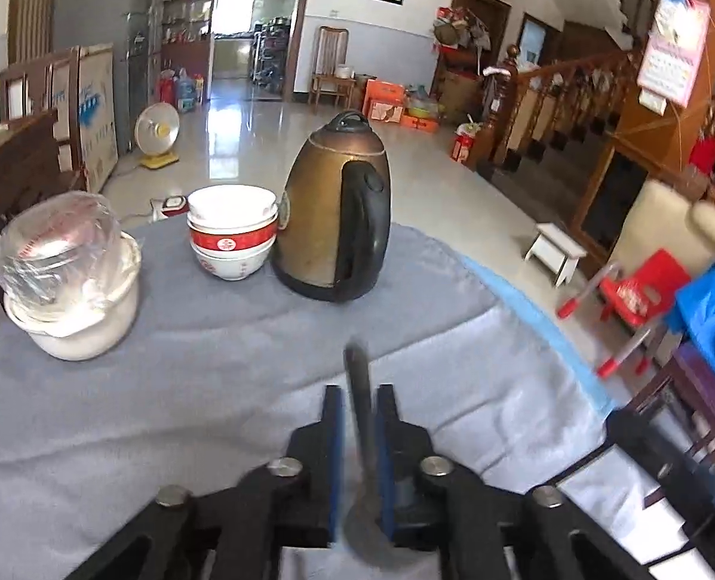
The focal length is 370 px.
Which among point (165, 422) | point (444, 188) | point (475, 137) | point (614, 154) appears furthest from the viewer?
point (475, 137)

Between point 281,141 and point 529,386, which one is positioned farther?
point 281,141

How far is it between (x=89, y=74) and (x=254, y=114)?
7.212 ft

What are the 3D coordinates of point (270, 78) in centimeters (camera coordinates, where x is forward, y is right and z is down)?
(399.2, -108.8, -268.0)

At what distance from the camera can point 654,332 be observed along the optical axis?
127.4cm

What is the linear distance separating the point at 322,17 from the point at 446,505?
4682 millimetres

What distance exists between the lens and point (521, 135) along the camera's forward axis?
2.828 meters

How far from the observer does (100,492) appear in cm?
23.3

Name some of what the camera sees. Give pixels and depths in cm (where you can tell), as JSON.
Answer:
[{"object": "spoon", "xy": [362, 430]}, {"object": "kettle", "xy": [334, 216], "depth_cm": 41.7}, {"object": "table", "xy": [175, 400], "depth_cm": 33.1}]

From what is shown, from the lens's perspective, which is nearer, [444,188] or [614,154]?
[614,154]

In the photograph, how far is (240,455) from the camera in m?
0.303

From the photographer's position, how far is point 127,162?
2133mm

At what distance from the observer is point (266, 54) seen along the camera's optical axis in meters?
3.779

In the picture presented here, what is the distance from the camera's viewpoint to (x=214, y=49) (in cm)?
357.9

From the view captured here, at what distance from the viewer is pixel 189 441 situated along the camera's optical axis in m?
0.300

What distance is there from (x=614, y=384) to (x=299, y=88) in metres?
4.309

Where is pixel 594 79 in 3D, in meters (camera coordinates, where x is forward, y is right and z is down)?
(2.609, 2.326, -2.094)

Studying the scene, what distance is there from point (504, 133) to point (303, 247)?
300.5 centimetres
